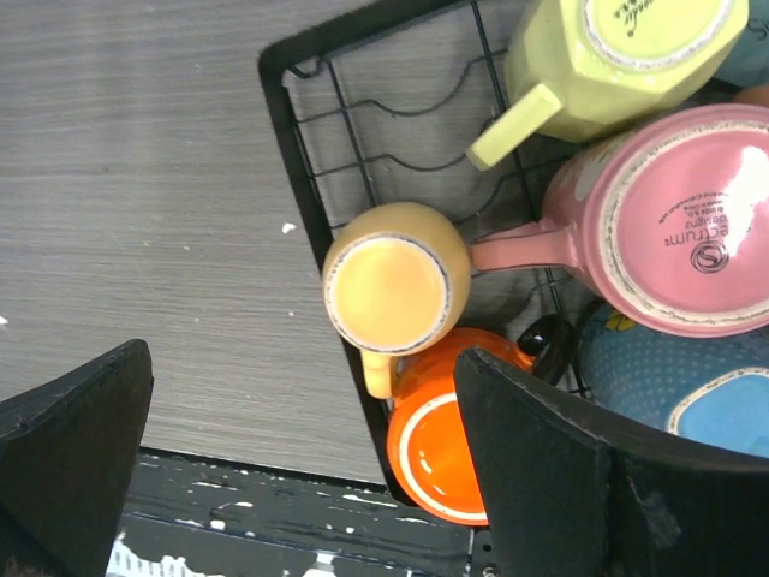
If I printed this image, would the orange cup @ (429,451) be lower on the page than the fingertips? yes
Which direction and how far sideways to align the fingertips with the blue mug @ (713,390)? 16.5 centimetres right
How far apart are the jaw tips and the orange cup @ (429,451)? 14.4 centimetres
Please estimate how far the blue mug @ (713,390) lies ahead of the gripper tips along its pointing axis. 2.1 centimetres
